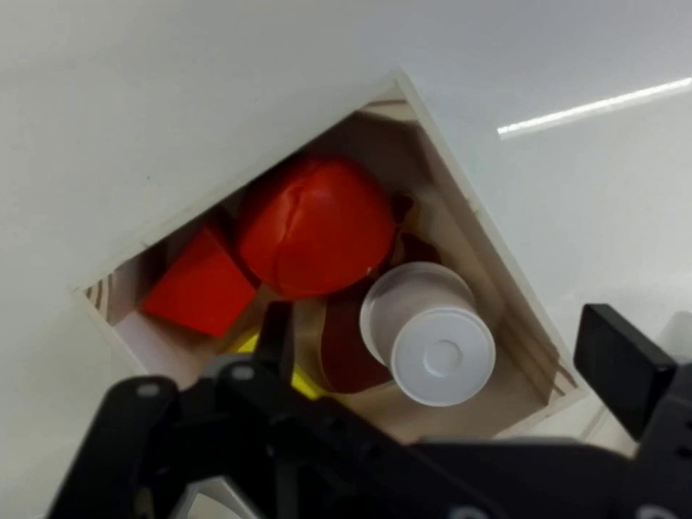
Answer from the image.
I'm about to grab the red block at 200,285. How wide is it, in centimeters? Around 3 centimeters.
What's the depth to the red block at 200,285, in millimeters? Around 192 millimeters.
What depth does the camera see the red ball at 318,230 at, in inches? Around 7 inches.
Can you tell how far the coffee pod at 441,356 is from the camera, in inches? Around 7 inches.
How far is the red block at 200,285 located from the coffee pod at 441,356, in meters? Around 0.09 meters.
